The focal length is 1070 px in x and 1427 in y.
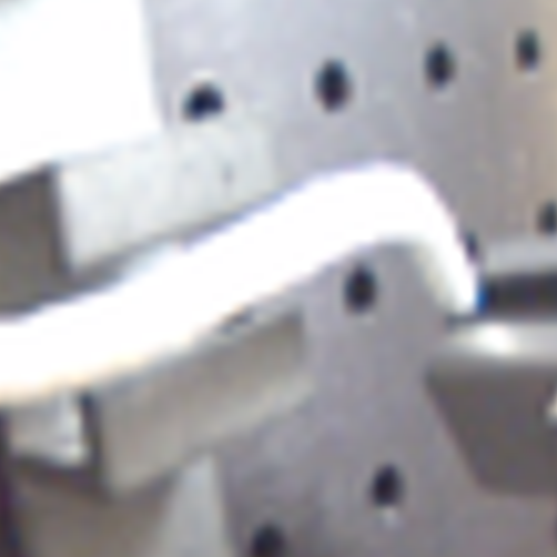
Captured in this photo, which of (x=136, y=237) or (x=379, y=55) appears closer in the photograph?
(x=136, y=237)

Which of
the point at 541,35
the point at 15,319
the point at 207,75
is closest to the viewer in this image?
the point at 15,319

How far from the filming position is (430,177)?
0.590 ft

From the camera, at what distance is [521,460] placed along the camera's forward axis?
0.424ft

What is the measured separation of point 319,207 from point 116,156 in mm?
22

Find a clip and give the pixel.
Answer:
(116, 268)

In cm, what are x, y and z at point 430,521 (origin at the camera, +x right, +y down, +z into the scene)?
(2.6, 3.1, 17.7)

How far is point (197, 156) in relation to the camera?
0.117 meters

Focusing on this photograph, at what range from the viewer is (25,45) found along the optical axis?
5.20 inches

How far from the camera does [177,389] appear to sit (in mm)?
115

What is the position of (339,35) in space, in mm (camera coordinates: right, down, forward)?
(10, -29, 169)

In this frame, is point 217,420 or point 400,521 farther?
point 400,521

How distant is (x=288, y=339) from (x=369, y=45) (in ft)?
0.197

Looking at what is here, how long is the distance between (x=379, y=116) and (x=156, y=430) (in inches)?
2.92

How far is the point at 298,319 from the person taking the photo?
12.6 centimetres

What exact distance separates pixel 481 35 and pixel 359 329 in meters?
0.050

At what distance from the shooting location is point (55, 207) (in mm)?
108

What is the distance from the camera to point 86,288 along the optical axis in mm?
135
